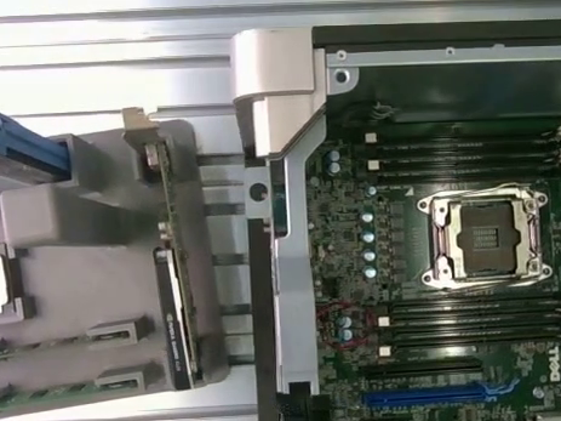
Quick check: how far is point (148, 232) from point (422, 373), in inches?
9.3 inches.
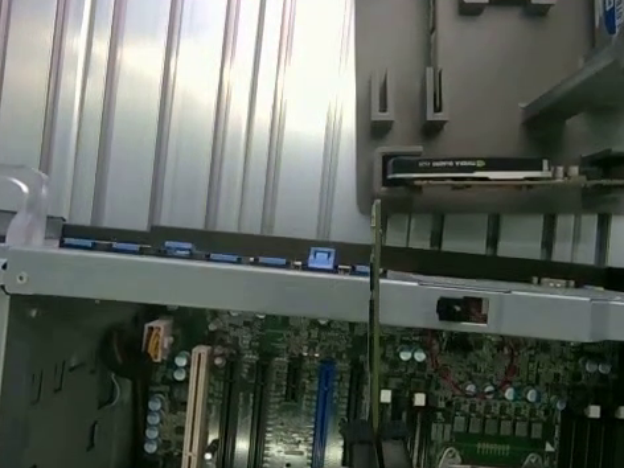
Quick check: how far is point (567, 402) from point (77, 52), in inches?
16.3 inches.
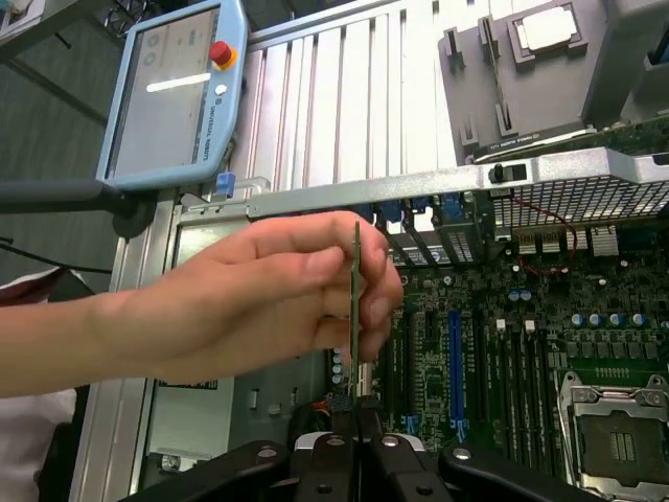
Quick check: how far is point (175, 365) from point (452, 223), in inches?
7.6 inches.
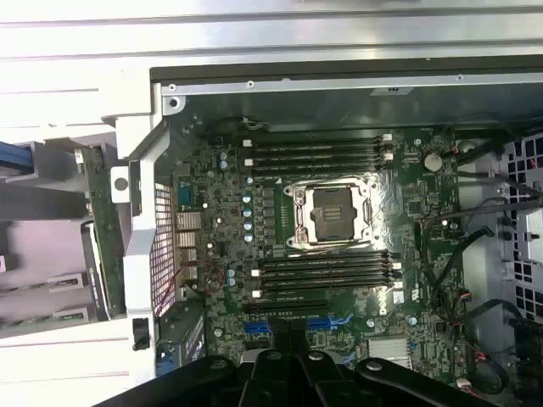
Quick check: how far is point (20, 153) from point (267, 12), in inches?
11.8 inches.
